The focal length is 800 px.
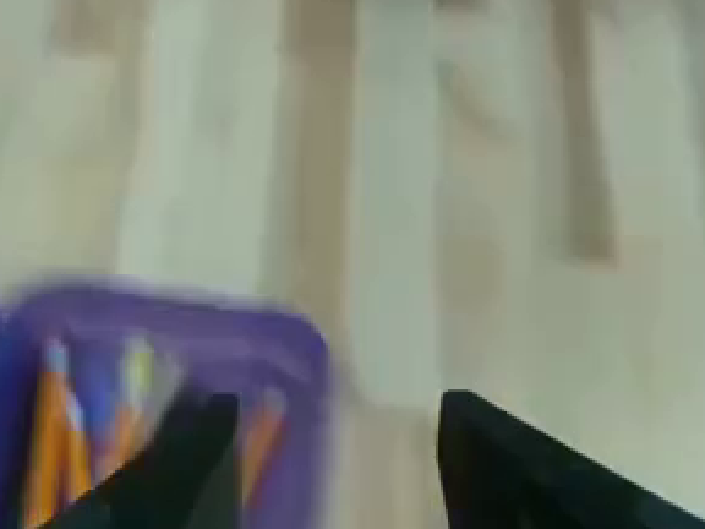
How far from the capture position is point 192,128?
0.407 meters

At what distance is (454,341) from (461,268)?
0.125 ft

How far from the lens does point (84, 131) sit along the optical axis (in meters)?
0.400

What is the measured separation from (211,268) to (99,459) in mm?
102

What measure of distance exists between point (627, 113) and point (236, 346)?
0.244m

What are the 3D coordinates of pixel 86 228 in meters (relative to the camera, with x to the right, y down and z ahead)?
(-0.129, -0.017, 0.375)

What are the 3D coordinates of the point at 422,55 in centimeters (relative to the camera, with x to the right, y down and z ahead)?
(3.7, -11.3, 44.1)

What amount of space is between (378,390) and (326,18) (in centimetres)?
21.8

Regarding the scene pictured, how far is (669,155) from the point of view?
422mm

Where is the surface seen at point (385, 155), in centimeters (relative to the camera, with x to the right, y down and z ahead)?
(1.6, -5.5, 40.8)

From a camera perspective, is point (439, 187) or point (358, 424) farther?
point (439, 187)

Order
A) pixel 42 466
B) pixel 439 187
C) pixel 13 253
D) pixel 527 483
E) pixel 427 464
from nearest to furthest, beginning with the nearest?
pixel 527 483 → pixel 42 466 → pixel 427 464 → pixel 13 253 → pixel 439 187

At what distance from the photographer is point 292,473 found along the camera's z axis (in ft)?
1.068

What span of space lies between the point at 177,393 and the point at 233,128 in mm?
147

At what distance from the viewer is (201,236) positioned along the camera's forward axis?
0.378 metres

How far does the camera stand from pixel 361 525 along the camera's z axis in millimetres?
322

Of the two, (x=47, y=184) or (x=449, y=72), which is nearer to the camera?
(x=47, y=184)

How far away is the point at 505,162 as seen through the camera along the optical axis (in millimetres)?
412

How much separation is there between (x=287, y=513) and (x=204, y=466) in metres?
0.253

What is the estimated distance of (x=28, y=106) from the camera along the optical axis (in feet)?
1.329

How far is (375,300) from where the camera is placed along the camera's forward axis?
370 millimetres

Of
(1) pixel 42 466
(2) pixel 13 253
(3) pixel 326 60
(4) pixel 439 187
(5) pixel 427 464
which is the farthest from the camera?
(3) pixel 326 60

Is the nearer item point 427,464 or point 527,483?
point 527,483
